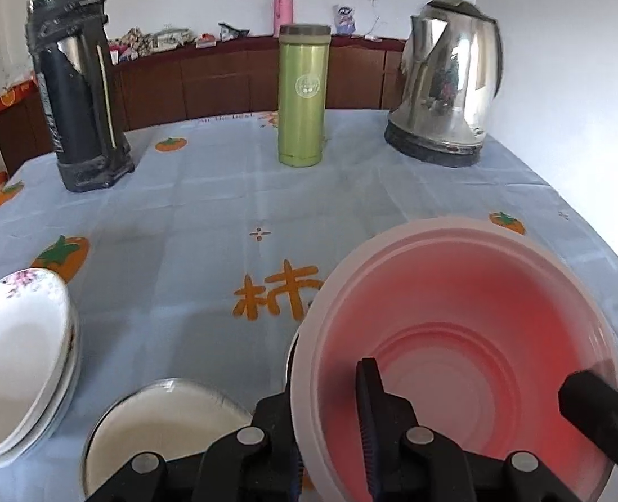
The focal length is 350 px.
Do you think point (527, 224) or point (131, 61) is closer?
point (527, 224)

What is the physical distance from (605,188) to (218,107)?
7.259 feet

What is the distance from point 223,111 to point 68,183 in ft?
5.80

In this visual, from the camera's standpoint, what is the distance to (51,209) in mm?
397

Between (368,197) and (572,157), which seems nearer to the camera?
(368,197)

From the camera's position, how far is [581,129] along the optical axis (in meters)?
1.31

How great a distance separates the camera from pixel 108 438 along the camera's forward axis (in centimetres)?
14.6

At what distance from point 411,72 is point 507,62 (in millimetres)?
2047

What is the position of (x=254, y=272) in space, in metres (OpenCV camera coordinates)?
(-0.048, 0.018, 0.302)

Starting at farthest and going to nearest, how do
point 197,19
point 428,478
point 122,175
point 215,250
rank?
point 197,19 → point 122,175 → point 215,250 → point 428,478

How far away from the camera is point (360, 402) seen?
0.306 feet

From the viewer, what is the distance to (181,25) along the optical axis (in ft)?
6.20

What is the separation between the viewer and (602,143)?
1.19 m

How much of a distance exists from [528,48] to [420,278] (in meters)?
2.33

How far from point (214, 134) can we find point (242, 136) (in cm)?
5.5

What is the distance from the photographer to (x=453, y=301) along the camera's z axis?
130mm

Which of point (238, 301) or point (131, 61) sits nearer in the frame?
point (238, 301)

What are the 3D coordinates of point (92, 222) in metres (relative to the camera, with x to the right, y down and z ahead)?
(-0.266, -0.041, 0.365)

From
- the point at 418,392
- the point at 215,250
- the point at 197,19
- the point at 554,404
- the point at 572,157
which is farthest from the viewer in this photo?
the point at 197,19

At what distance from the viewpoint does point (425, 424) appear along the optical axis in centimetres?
12.6

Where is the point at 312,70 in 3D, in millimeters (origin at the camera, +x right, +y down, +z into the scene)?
(2, -214, 370)

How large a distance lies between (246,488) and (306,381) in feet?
0.11

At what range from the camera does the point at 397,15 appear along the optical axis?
200.4cm
